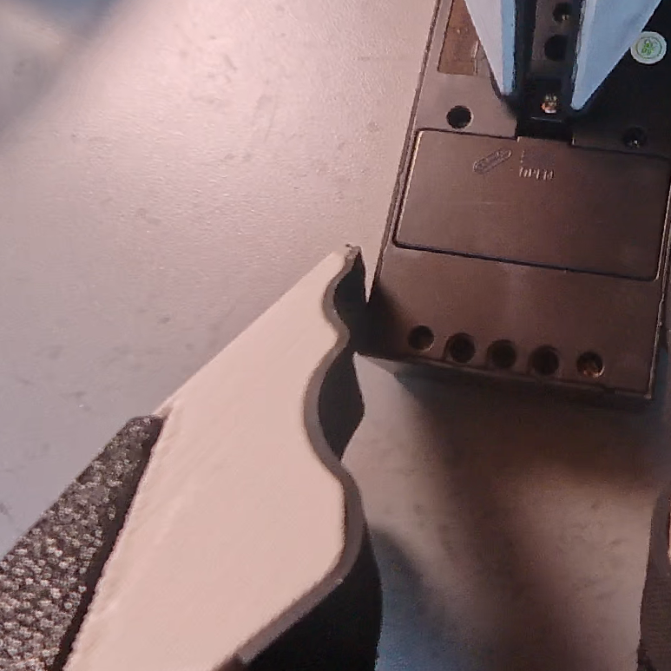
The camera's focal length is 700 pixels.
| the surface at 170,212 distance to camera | 19 cm |
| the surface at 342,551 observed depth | 8 cm |
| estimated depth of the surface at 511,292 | 13 cm |
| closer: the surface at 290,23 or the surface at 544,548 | The surface at 544,548 |
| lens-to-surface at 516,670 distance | 14 cm |
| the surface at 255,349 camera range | 11 cm |
